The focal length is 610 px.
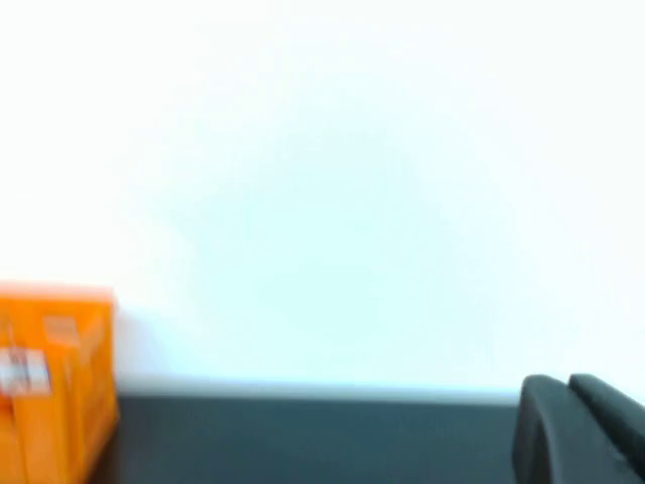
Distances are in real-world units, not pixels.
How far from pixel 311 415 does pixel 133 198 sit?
0.849ft

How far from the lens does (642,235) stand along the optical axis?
1.857ft

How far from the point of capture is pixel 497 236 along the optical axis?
56.6cm

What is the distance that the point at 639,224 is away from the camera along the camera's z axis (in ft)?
1.846

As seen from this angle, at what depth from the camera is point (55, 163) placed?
0.545m

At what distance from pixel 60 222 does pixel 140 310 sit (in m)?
0.109

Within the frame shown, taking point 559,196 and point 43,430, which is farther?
point 559,196

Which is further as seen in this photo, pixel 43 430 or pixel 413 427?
pixel 413 427

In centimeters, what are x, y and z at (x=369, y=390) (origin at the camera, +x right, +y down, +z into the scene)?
(4.9, 13.6, 61.4)

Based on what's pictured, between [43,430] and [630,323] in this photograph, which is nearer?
[43,430]

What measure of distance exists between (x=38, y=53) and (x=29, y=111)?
0.163 ft

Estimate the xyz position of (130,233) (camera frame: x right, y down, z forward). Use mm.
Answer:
(-176, -20, 566)

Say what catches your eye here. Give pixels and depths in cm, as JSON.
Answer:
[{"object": "holder", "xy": [55, 383], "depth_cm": 43.9}]

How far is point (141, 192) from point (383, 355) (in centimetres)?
28.0

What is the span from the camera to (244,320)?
596 mm

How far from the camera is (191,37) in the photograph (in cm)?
51.1

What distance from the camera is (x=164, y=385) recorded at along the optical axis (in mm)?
594

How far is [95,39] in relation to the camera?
51.2 cm
